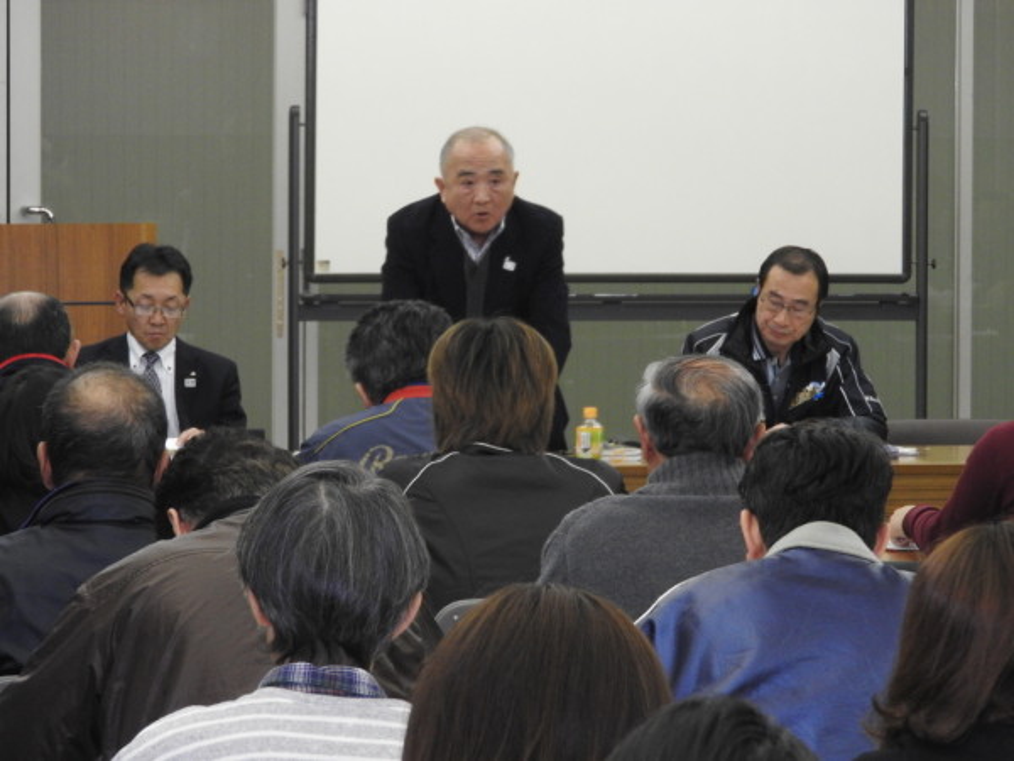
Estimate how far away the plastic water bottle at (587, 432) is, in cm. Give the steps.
Edges: (591, 406), (589, 458)
Physical size ≈ 12.2 cm
Size in pixels = √((591 - 589)² + (458 - 406)²) = 52 px
Focal length ≈ 5270 px
Depth = focal length × physical size / size in pixels = 5270 × 12.2 / 52 = 1236.4 cm
